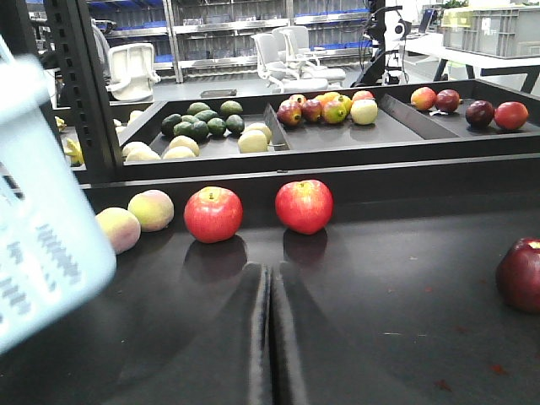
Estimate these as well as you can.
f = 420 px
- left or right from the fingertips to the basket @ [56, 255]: left
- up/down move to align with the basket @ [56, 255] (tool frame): down 9.1 cm
